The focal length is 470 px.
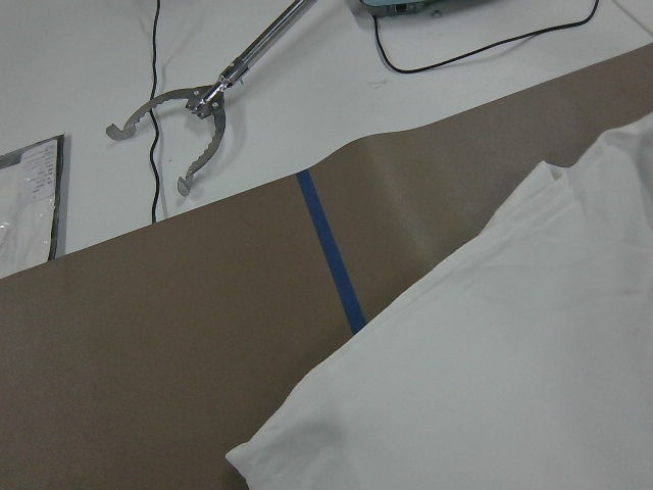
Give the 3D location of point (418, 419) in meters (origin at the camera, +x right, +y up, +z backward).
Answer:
(0.050, -0.093, -0.258)

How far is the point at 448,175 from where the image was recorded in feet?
1.105

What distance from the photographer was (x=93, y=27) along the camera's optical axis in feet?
2.282

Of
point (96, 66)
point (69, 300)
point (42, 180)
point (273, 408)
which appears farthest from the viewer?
point (96, 66)

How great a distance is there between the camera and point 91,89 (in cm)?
62.2

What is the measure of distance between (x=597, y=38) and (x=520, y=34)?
80 millimetres

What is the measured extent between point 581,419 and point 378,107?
1.232 feet

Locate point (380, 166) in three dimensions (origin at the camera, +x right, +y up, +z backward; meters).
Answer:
(0.039, 0.059, -0.346)

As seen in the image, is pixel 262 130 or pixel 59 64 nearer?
pixel 262 130

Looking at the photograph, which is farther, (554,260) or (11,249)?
(11,249)

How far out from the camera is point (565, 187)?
1.020 feet

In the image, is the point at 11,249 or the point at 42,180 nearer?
the point at 11,249

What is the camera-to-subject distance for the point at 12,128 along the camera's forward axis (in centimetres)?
61.1

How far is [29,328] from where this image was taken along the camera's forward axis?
1.097 ft

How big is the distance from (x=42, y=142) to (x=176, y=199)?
0.734 feet

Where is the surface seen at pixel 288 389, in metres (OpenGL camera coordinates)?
(-0.023, -0.084, -0.282)

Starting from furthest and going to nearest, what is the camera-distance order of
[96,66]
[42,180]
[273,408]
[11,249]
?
1. [96,66]
2. [42,180]
3. [11,249]
4. [273,408]

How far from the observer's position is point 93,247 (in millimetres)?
361

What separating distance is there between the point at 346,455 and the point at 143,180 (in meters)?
0.390

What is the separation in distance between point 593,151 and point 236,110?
38.6 cm

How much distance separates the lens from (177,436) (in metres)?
0.278

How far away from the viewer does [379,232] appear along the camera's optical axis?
322mm

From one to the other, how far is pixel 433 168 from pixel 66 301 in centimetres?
28.0
